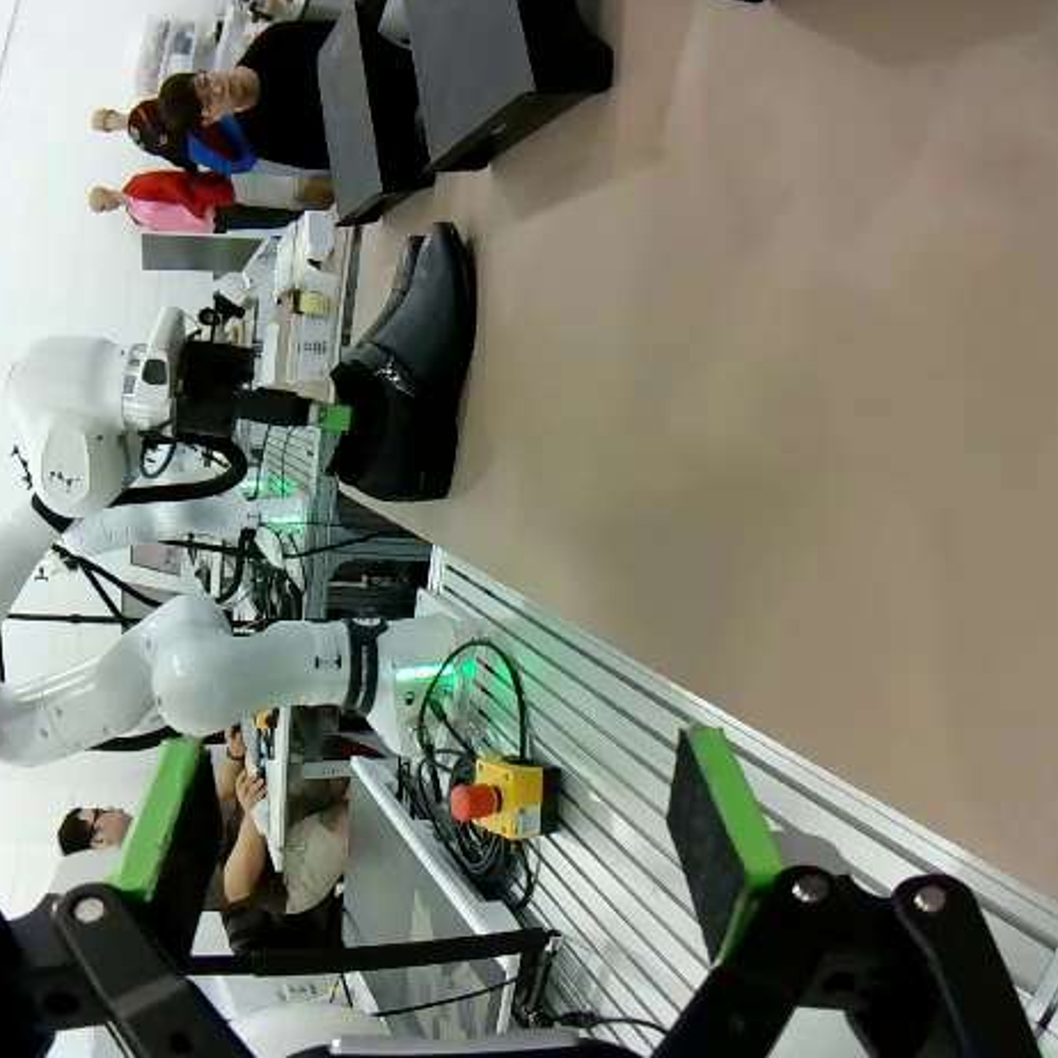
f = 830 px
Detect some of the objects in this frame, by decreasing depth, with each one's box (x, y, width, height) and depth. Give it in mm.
mannequin: [89, 169, 243, 65], 4405 mm
white cardboard box: [289, 314, 48, 68], 2082 mm
black leather shoe: [366, 236, 60, 101], 833 mm
black leather shoe: [330, 222, 146, 280], 740 mm

